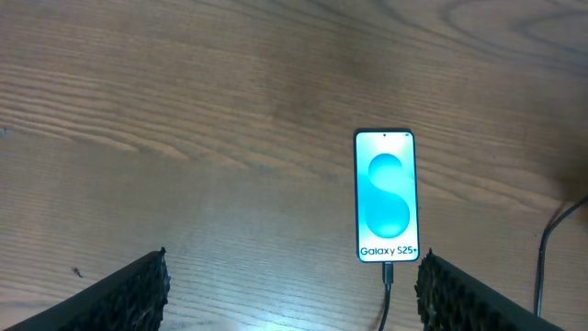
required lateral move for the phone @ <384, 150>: Right.
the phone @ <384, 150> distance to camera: 366 mm.
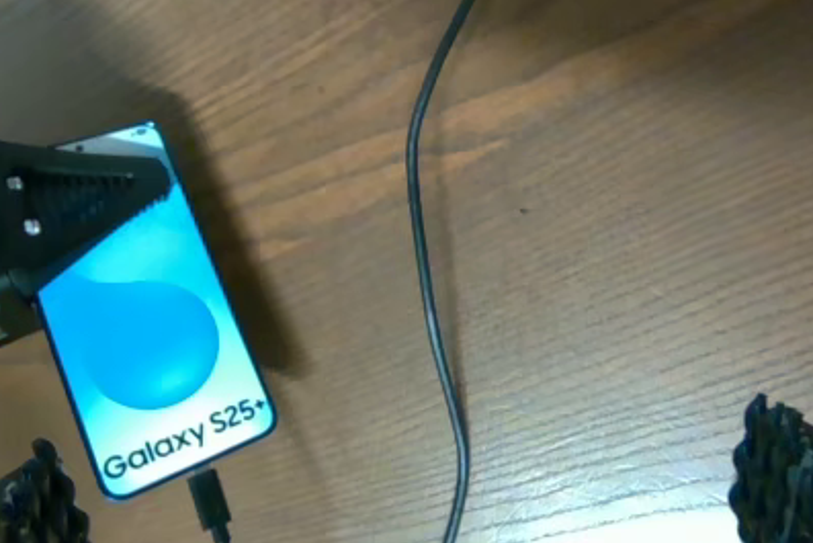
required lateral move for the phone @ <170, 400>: Left.
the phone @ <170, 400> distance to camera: 280 mm.
